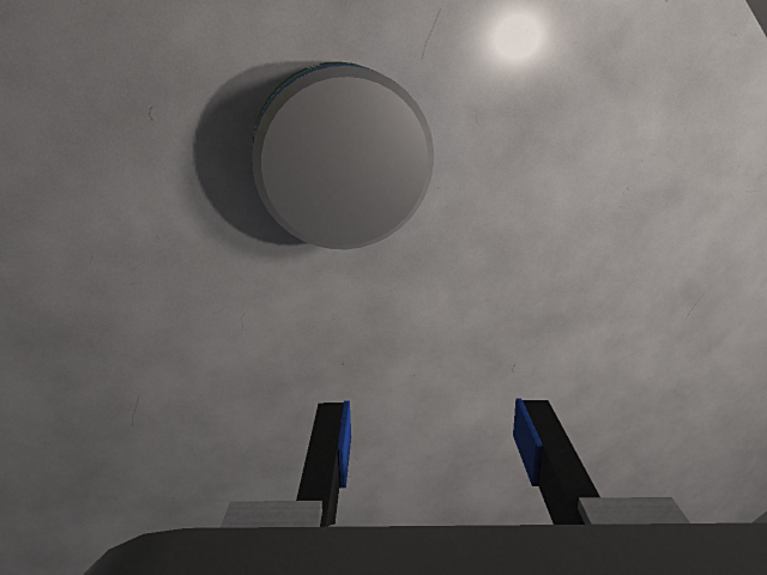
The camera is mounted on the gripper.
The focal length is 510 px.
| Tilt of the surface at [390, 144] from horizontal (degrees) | 0 |
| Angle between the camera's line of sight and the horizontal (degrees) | 60 |
